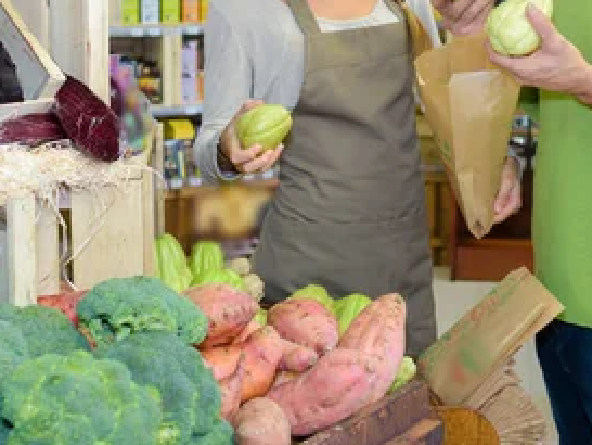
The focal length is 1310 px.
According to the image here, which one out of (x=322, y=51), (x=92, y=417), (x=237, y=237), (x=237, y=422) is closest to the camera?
(x=92, y=417)

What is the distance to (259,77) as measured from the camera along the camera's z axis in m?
2.77

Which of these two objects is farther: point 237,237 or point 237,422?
point 237,237

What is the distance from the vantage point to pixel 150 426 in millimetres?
1611

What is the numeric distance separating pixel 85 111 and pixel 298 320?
550 mm

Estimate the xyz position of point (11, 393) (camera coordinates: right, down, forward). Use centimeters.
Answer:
(-34, 20, 158)

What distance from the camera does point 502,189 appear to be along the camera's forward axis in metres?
2.73

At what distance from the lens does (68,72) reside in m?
2.48

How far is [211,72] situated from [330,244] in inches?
17.6

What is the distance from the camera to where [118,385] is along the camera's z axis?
162 cm

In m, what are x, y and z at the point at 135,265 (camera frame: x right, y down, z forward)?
(-0.29, 0.08, 2.41)

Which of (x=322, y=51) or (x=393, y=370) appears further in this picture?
(x=322, y=51)

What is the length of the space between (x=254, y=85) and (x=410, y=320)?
2.03 feet

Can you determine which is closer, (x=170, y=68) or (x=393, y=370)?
(x=393, y=370)

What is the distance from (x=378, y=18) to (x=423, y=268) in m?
0.55

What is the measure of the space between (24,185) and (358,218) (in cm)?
87

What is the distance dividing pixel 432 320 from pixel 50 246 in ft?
3.30

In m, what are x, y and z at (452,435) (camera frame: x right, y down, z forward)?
(0.25, 0.34, 2.14)

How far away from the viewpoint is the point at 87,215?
92.0 inches

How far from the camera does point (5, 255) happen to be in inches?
84.9

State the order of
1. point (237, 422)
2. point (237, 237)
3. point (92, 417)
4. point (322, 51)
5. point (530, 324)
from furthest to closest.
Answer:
point (237, 237), point (322, 51), point (530, 324), point (237, 422), point (92, 417)

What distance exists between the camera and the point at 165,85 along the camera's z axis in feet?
23.0

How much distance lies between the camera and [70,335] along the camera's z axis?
1.89m
